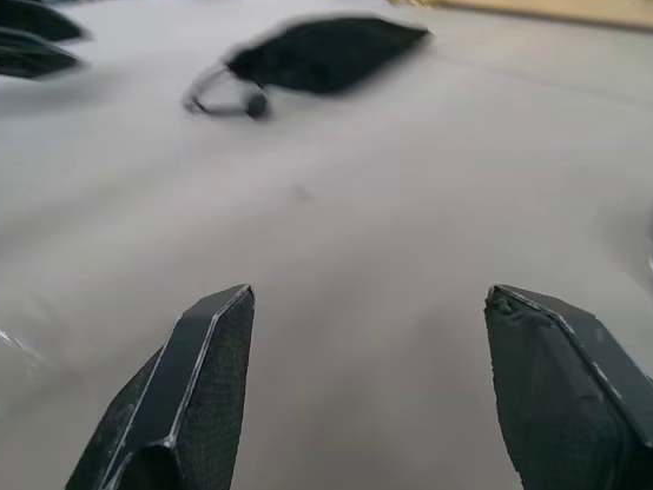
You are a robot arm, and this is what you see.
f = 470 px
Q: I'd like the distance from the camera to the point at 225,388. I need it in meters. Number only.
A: 0.076
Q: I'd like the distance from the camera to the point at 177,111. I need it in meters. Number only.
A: 0.295
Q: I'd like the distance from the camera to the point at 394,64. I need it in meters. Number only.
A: 0.352
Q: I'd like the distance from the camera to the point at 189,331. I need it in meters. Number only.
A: 0.073
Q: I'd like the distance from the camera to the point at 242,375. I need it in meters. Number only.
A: 0.084
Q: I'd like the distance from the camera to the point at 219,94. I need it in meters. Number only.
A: 0.315
